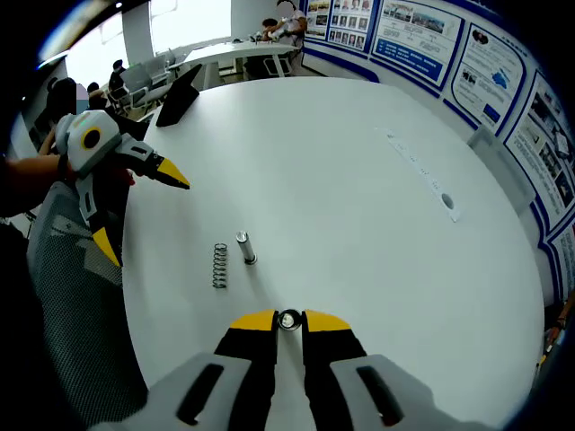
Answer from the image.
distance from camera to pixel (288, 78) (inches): 22.5
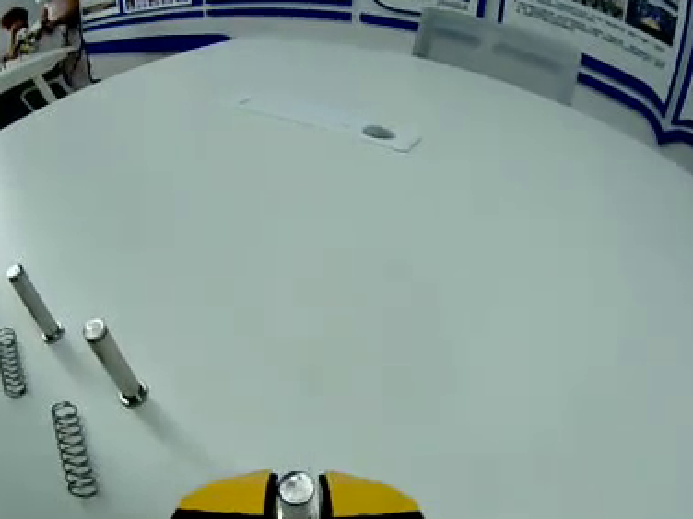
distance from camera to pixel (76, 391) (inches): 6.7
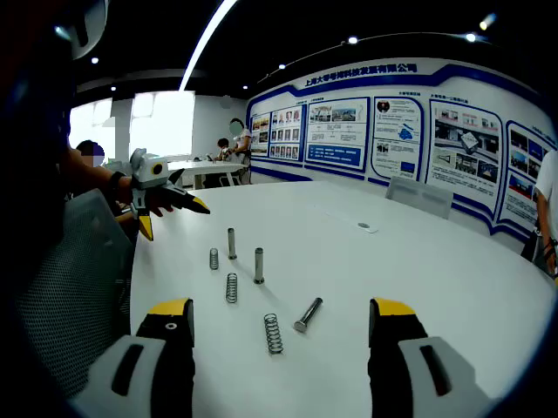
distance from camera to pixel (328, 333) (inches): 7.2
